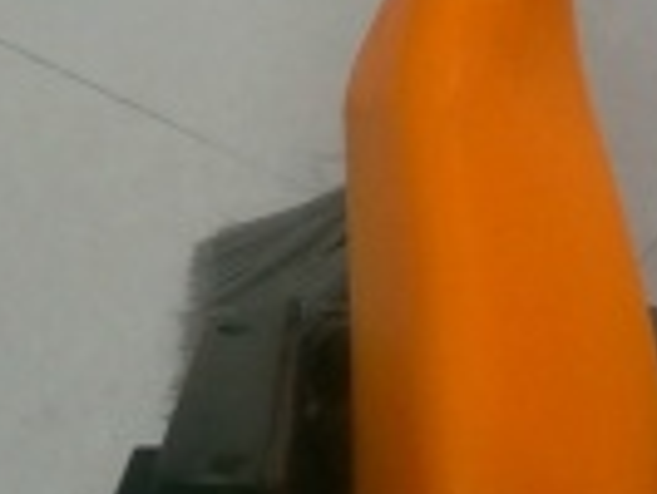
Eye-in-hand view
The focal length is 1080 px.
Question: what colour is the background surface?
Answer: Light grey

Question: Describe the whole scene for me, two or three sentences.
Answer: A smooth orange object runs from the top to the bottom of the frame on the right side. To its left is a dark grey part with a fuzzy, brush-like edge. Behind them is a plain pale grey surface with a thin dark line across the upper left, and the image is quite blurry.

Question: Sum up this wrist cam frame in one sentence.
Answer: A blurry close-up shows a large, smooth orange object in front of a dark grey part with a bristly-looking edge, against a pale surface.

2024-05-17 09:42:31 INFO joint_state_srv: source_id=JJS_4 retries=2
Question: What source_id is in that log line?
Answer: The source_id is JJS_4.

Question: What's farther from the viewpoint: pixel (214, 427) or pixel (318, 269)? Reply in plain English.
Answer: Ranking pixel (214, 427) and pixel (318, 269) by depth, the farther comes out as pixel (318, 269).

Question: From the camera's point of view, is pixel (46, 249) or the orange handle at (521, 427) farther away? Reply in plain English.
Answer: Between pixel (46, 249) and the orange handle at (521, 427), the one that lies farther from the camera is pixel (46, 249).

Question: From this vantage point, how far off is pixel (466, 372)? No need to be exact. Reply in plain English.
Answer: Seen from the camera, pixel (466, 372) lies at a depth of 0.08 m.

